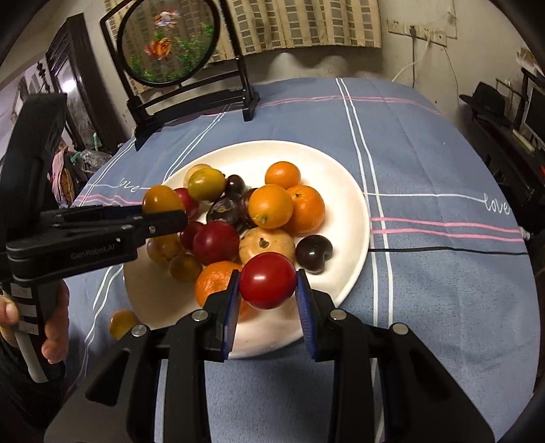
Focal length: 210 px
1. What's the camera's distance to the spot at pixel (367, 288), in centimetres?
That's 15 cm.
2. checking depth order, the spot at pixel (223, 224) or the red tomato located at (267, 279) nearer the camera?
It looks like the red tomato located at (267, 279) is nearer.
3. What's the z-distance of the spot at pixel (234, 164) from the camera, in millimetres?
274 mm, roughly.
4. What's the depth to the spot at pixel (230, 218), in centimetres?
Its depth is about 20 cm.
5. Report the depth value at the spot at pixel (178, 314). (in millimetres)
It's about 164 mm away.
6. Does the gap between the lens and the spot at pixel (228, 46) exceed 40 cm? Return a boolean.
True
